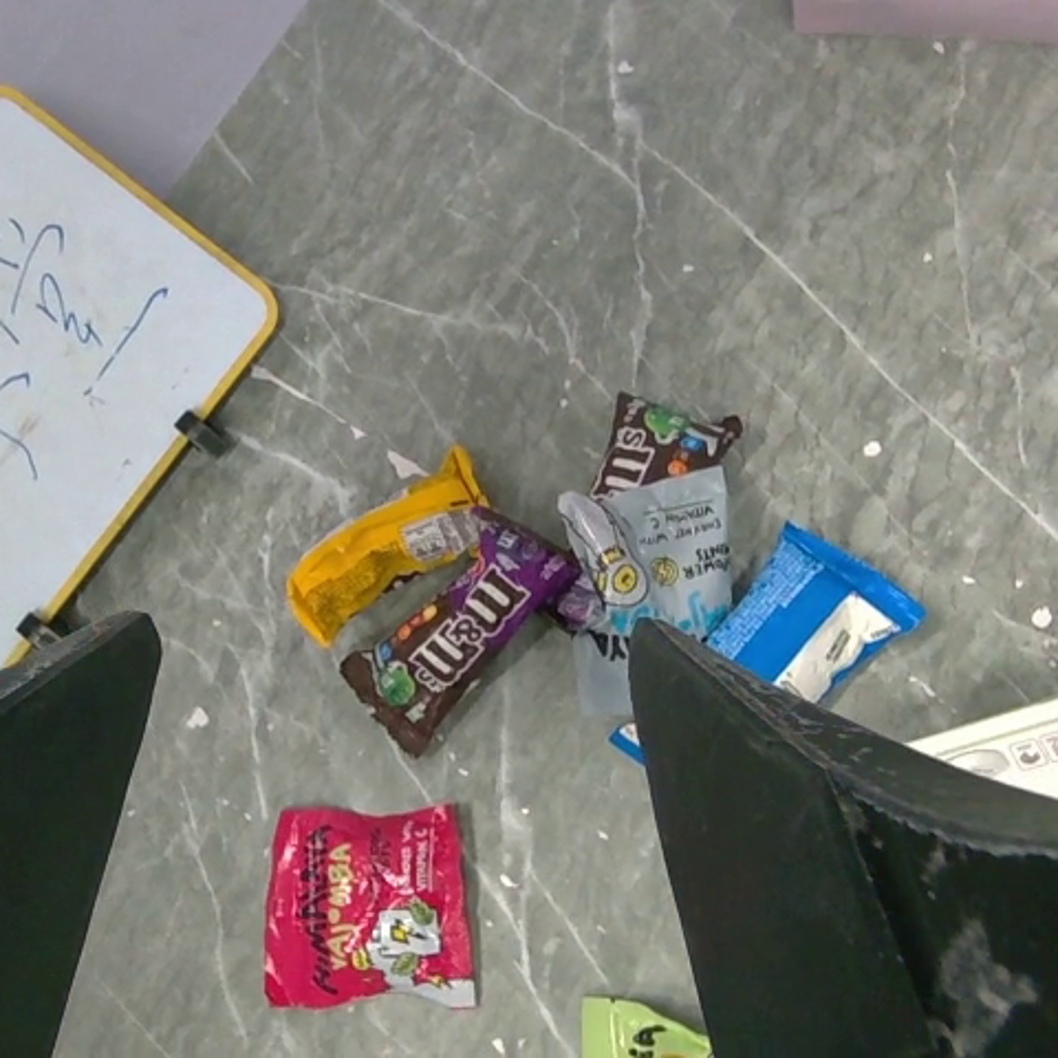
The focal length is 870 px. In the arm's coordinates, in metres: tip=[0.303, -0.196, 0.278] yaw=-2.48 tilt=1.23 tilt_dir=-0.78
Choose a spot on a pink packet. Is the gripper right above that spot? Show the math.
Pink packet: at (373, 904)
Where the gripper would land: (645, 760)
Error right in the picture ~ -0.125 m
Error up in the picture ~ -0.063 m
Picture right, in the arm's axes = (cos(yaw), sin(yaw)) = (cos(-2.48), sin(-2.48)) = (-0.789, -0.614)
Picture up, in the arm's axes = (-sin(yaw), cos(yaw)) = (0.614, -0.789)
Move = error right * picture right + error up * picture up = -0.125 * (-0.789, -0.614) + (-0.063) * (0.614, -0.789) = (0.060, 0.126) m
New position = tip + move = (0.303, -0.196) + (0.060, 0.126) = (0.363, -0.070) m
Length of the move = sqrt(0.060**2 + 0.126**2) = 0.140 m
Lined up (within 0.02 m)? 0.140 >= 0.02, so no
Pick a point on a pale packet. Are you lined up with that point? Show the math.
Pale packet: at (660, 552)
Where the gripper would land: (645, 760)
Error right in the picture ~ 0.019 m
Error up in the picture ~ 0.084 m
Picture right, in the arm's axes = (cos(yaw), sin(yaw)) = (cos(-2.48), sin(-2.48)) = (-0.789, -0.614)
Picture up, in the arm's axes = (-sin(yaw), cos(yaw)) = (0.614, -0.789)
Move = error right * picture right + error up * picture up = 0.019 * (-0.789, -0.614) + 0.084 * (0.614, -0.789) = (0.037, -0.078) m
New position = tip + move = (0.303, -0.196) + (0.037, -0.078) = (0.340, -0.274) m
Length of the move = sqrt(0.037**2 + (-0.078)**2) = 0.086 m
Lined up (within 0.02 m)? 0.086 >= 0.02, so no
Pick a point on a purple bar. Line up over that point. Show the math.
Purple bar: at (466, 624)
Where the gripper would land: (645, 760)
Error right in the picture ~ -0.070 m
Error up in the picture ~ 0.060 m
Picture right, in the arm's axes = (cos(yaw), sin(yaw)) = (cos(-2.48), sin(-2.48)) = (-0.789, -0.614)
Picture up, in the arm's axes = (-sin(yaw), cos(yaw)) = (0.614, -0.789)
Move = error right * picture right + error up * picture up = -0.070 * (-0.789, -0.614) + 0.060 * (0.614, -0.789) = (0.092, -0.004) m
New position = tip + move = (0.303, -0.196) + (0.092, -0.004) = (0.395, -0.200) m
Length of the move = sqrt(0.092**2 + (-0.004)**2) = 0.092 m
Lined up before moving (within 0.02 m)? 0.092 >= 0.02, so no
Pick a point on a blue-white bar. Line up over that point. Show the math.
Blue-white bar: at (816, 624)
Where the gripper would land: (645, 760)
Error right in the picture ~ 0.076 m
Error up in the picture ~ 0.049 m
Picture right, in the arm's axes = (cos(yaw), sin(yaw)) = (cos(-2.48), sin(-2.48)) = (-0.789, -0.614)
Picture up, in the arm's axes = (-sin(yaw), cos(yaw)) = (0.614, -0.789)
Move = error right * picture right + error up * picture up = 0.076 * (-0.789, -0.614) + 0.049 * (0.614, -0.789) = (-0.030, -0.085) m
New position = tip + move = (0.303, -0.196) + (-0.030, -0.085) = (0.273, -0.281) m
Length of the move = sqrt((-0.030)**2 + (-0.085)**2) = 0.090 m
Lined up before moving (within 0.02 m)? 0.090 >= 0.02, so no
